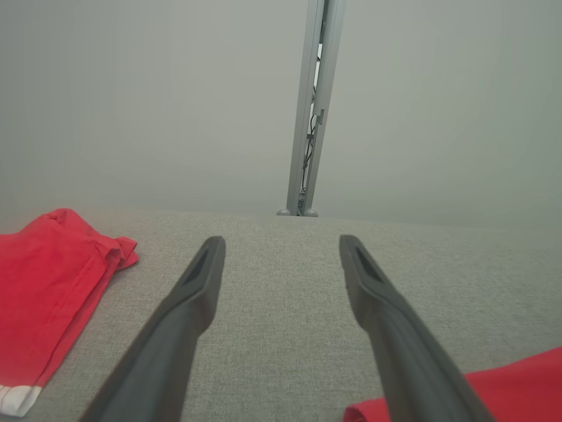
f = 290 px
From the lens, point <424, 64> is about 0.64 m away.
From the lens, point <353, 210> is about 0.80 m away.
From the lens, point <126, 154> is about 0.69 m away.
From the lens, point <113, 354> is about 0.22 m away.
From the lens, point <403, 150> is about 0.73 m away.
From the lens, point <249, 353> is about 0.23 m away.
